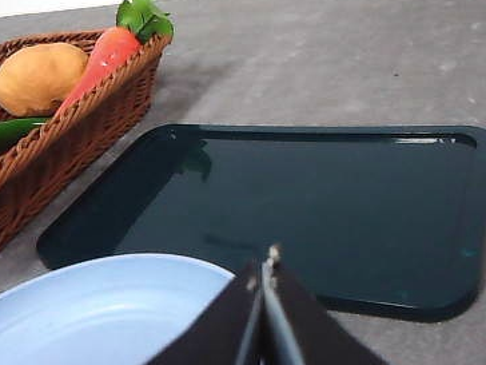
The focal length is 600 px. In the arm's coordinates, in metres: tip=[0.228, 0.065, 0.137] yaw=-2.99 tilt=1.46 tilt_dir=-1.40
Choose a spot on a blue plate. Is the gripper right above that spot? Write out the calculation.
Blue plate: at (66, 341)
Where the gripper would land: below the image
Offset right in the image ≈ -0.125 m
Offset up in the image ≈ 0.140 m
Image right, in the arm's axes = (cos(yaw), sin(yaw)) = (cos(-2.99), sin(-2.99)) = (-0.989, -0.151)
Image up, in the arm's axes = (-sin(yaw), cos(yaw)) = (0.151, -0.989)
Move = offset right * image right + offset up * image up = -0.125 * (-0.989, -0.151) + 0.140 * (0.151, -0.989) = (0.145, -0.120) m
New position = tip + move = (0.228, 0.065) + (0.145, -0.120) = (0.373, -0.055) m
Distance to move = sqrt(0.145^2 + (-0.120)^2) = 0.188 m
Lined up (within 0.02 m)? 0.188 >= 0.02, so no
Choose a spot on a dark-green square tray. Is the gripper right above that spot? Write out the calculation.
Dark-green square tray: at (293, 207)
Where the gripper would land: below the image
Offset right in the image ≈ -0.001 m
Offset up in the image ≈ 0.213 m
Image right, in the arm's axes = (cos(yaw), sin(yaw)) = (cos(-2.99), sin(-2.99)) = (-0.989, -0.151)
Image up, in the arm's axes = (-sin(yaw), cos(yaw)) = (0.151, -0.989)
Move = offset right * image right + offset up * image up = -0.001 * (-0.989, -0.151) + 0.213 * (0.151, -0.989) = (0.033, -0.211) m
New position = tip + move = (0.228, 0.065) + (0.033, -0.211) = (0.261, -0.146) m
Distance to move = sqrt(0.033^2 + (-0.211)^2) = 0.214 m
Lined up (within 0.02 m)? 0.214 >= 0.02, so no
